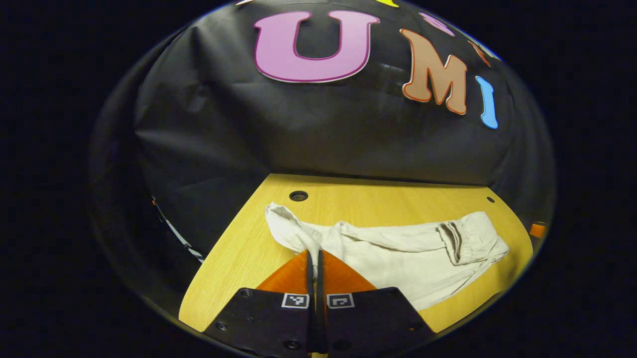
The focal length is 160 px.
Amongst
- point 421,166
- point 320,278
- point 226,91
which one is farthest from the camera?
point 421,166

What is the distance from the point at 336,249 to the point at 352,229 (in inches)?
2.44

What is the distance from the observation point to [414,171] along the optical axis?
18.13 inches

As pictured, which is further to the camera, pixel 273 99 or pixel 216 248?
pixel 273 99

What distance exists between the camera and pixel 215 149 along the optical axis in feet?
1.323

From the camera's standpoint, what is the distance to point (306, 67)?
27.1 cm

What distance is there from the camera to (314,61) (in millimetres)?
260

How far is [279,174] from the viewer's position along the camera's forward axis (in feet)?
1.795

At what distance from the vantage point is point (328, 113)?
35.2 cm

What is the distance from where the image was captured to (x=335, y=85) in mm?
302

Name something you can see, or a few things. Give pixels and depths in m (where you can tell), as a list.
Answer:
- elastic waist (454, 239)
- cream trousers (397, 253): 0.237 m
- wooden table (239, 258): 0.231 m

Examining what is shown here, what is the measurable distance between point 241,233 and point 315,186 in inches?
10.54

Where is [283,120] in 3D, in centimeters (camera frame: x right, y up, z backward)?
(-8.6, 17.6, -36.4)

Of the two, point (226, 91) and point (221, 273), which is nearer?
point (221, 273)

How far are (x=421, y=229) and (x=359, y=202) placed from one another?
18.5 centimetres

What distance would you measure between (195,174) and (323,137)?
43.8 cm

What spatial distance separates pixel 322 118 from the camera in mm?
362

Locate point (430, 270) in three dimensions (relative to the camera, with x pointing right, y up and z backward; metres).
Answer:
(0.200, -0.179, -0.189)
